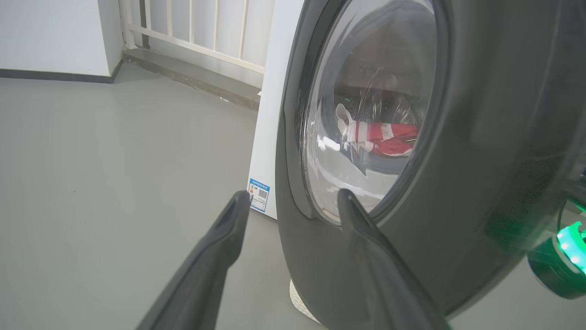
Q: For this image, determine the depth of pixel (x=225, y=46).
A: Maybe 120.2 cm.
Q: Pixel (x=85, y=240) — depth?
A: Looks like 46.4 cm.
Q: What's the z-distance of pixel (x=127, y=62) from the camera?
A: That's 125.2 cm.
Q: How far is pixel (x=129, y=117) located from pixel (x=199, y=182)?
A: About 46.6 cm.
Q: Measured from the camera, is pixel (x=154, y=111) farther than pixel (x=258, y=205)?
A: Yes.
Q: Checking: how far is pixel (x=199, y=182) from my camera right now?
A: Estimated at 70.3 cm.
